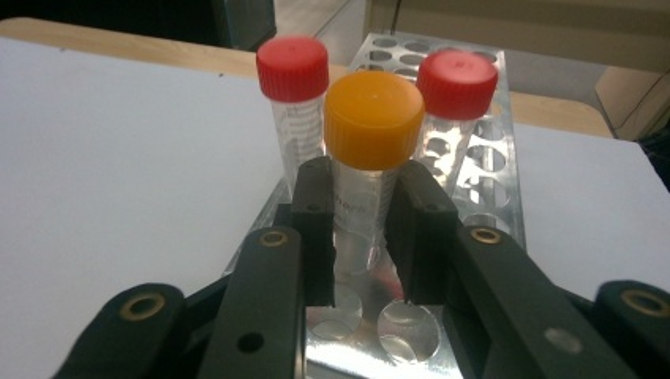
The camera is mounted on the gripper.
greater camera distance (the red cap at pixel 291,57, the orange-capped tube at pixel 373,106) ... The red cap
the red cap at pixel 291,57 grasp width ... 20 millimetres
